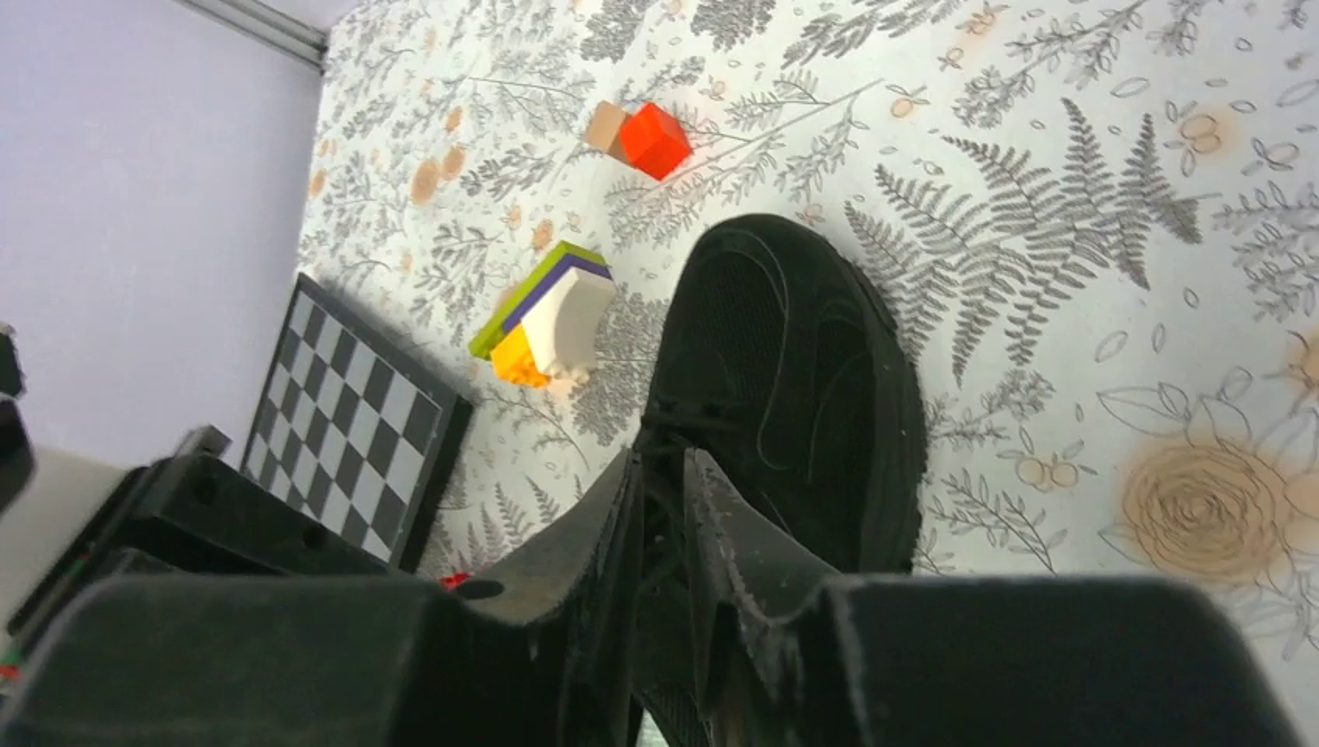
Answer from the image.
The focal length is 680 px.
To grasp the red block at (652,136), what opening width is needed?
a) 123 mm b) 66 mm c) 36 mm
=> c
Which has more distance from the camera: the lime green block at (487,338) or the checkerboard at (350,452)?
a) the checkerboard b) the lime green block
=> a
